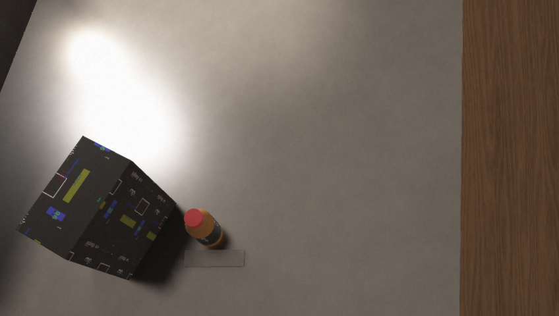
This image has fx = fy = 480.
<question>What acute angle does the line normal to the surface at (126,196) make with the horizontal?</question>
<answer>0°.</answer>
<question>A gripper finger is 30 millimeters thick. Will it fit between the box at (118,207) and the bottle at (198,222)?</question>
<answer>Yes.</answer>
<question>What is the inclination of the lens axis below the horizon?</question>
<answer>68°.</answer>
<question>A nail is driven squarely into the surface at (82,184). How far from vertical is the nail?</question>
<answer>0°.</answer>
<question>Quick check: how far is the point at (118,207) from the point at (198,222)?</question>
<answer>124 millimeters.</answer>
